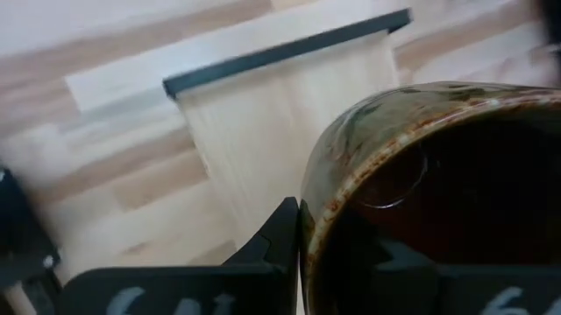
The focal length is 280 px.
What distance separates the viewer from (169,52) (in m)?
0.362

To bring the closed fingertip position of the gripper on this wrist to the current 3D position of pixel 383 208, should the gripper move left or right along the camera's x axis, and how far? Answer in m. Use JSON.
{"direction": "right", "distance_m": 0.048}

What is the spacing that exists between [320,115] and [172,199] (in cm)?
23.5

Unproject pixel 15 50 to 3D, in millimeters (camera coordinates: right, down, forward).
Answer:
(-308, -126, 323)

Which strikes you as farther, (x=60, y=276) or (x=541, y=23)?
(x=541, y=23)

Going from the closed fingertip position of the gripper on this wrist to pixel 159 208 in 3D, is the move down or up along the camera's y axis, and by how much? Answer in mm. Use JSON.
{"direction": "down", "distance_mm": 45}

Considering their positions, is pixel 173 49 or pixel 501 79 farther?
pixel 501 79

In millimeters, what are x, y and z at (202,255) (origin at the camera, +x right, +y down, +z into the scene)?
(-112, 133, 391)

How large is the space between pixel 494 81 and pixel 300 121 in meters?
0.431

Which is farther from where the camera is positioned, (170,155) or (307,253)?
(170,155)

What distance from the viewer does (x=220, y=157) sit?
0.782ft

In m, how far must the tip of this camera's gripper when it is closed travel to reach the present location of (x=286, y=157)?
0.145

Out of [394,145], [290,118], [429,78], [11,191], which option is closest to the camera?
[394,145]

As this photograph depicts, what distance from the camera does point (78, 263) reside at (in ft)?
1.154

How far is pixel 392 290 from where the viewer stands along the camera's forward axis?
0.051 meters

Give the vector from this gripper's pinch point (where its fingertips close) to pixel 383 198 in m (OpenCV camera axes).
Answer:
(0.048, 0.003, 0.055)

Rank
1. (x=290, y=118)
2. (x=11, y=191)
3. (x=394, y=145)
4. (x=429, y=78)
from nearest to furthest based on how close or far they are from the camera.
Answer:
(x=394, y=145) → (x=290, y=118) → (x=11, y=191) → (x=429, y=78)

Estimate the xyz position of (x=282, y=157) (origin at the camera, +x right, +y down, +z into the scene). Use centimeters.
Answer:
(0.0, -0.2, 25.2)

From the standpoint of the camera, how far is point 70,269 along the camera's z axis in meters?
0.350

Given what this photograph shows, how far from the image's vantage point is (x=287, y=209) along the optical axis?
9.3cm

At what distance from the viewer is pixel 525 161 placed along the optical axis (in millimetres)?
122

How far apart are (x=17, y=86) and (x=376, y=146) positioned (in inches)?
16.78

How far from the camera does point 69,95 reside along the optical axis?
340 millimetres

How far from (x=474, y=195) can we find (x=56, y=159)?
42.2 cm

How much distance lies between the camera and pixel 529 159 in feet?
0.392

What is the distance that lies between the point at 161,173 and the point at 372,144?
13.68 inches

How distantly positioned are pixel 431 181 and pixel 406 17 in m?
0.163
